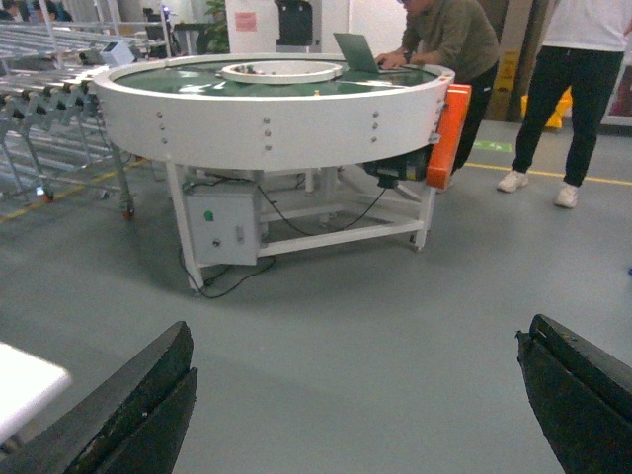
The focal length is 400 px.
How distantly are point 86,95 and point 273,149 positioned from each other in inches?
45.95

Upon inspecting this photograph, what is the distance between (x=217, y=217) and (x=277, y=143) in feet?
1.341

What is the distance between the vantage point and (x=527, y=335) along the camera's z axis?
10.4 centimetres

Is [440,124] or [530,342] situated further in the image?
[440,124]

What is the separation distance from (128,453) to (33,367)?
0.433 meters

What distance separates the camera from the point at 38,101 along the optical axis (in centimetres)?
162.8

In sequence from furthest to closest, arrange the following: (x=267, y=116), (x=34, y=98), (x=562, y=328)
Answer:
(x=34, y=98) > (x=267, y=116) > (x=562, y=328)

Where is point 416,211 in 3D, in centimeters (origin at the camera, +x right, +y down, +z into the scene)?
(46.7, -17.7, 207.9)

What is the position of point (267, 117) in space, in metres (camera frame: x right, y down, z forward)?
(-0.184, -0.401, 1.241)

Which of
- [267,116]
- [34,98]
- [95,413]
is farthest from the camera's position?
[34,98]

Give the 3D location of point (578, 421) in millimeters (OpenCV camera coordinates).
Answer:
(51, 36, 81)

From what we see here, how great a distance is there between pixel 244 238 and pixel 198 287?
300 mm

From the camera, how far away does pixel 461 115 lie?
159.6cm

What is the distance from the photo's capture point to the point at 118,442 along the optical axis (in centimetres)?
7.3

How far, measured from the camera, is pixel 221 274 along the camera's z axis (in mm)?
1818

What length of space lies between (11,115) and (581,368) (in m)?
2.056

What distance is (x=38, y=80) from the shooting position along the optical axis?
1.813m

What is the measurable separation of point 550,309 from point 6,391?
1796mm

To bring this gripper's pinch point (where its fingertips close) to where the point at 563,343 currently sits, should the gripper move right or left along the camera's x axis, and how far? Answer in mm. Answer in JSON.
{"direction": "right", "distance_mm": 44}

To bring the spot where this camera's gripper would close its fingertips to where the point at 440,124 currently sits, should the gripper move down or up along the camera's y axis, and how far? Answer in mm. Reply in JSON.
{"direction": "up", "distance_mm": 518}

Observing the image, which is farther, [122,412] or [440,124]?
[440,124]

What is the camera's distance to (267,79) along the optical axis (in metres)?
1.666

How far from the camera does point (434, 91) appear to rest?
59.27 inches

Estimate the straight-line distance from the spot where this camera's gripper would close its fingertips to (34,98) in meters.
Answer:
2.022

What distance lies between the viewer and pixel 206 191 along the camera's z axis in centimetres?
149.0

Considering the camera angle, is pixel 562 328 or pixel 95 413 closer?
pixel 95 413

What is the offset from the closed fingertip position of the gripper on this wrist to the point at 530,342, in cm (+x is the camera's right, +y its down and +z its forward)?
(4.3, 0.2, 0.0)
